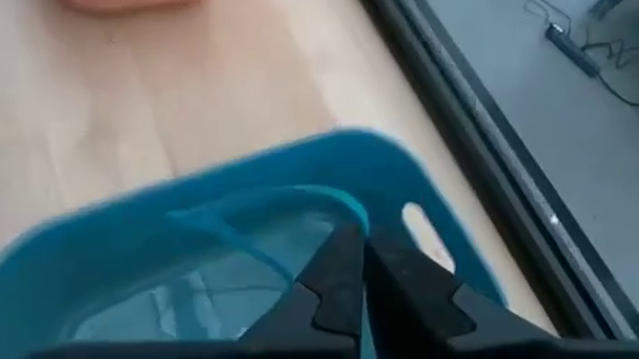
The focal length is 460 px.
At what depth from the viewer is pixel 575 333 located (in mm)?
237

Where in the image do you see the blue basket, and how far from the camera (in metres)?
(73, 279), 0.153 metres

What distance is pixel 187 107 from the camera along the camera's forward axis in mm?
234

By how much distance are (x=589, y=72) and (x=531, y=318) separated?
86.66 inches

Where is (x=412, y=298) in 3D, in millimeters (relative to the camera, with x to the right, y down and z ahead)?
(14, 18, 71)

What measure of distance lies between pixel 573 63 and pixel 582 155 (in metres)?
0.556

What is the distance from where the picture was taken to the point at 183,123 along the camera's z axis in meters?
0.229

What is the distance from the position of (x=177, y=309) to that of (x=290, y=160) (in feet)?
0.242

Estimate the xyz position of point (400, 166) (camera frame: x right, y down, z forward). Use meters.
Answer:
(0.032, -0.005, 0.185)

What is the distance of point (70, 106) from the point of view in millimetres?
214

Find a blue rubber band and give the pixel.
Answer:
[233, 236]

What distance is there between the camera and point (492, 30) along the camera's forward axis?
1974mm

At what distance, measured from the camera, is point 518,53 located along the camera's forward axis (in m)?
1.950

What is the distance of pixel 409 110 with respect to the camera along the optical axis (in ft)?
0.942

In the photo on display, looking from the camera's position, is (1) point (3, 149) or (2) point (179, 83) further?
(2) point (179, 83)

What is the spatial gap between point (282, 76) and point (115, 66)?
89mm

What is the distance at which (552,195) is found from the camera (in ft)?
5.169

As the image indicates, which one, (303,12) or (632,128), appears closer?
(303,12)

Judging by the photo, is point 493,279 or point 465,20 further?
point 465,20
